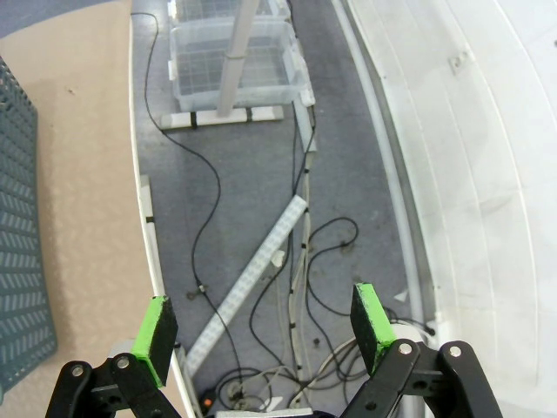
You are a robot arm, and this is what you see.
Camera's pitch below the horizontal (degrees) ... 74 degrees
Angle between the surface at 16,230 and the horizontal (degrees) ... 87 degrees
